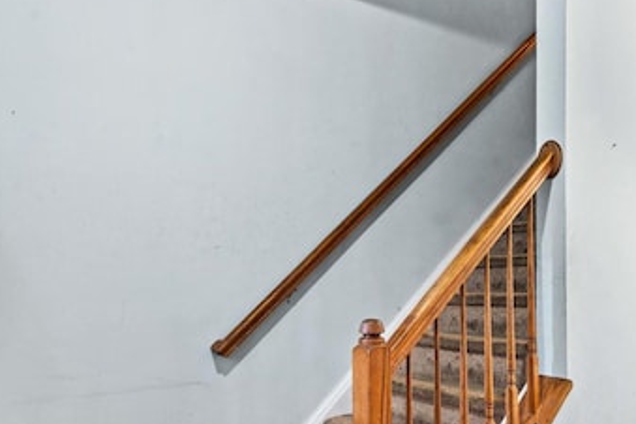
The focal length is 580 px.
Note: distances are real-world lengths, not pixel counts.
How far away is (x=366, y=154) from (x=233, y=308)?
104cm

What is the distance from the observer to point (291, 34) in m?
2.77

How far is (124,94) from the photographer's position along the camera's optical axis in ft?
7.71

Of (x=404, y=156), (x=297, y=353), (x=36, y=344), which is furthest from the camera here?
(x=404, y=156)

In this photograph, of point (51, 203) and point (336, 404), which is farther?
point (336, 404)

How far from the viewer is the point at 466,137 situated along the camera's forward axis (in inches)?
134

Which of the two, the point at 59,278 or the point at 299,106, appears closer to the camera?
the point at 59,278

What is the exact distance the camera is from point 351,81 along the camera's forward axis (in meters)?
2.94

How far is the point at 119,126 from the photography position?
2328 mm

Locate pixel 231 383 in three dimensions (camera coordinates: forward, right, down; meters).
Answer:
(2.44, -0.36, 0.74)

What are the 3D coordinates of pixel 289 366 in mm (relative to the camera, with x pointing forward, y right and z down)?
(2590, -124, 712)

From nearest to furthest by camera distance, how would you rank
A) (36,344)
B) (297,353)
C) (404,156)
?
(36,344), (297,353), (404,156)

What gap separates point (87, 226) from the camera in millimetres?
2233

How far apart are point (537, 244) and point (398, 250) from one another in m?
1.09

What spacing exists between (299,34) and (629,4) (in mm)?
1400

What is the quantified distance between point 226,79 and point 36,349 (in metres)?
1.30

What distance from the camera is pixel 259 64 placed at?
2668 mm

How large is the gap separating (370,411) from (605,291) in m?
1.10

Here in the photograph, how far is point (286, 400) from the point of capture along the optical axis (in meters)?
2.56

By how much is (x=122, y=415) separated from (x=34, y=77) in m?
1.26

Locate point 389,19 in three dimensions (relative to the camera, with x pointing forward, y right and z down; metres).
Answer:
(3.09, 0.38, -0.98)

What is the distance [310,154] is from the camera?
277 cm
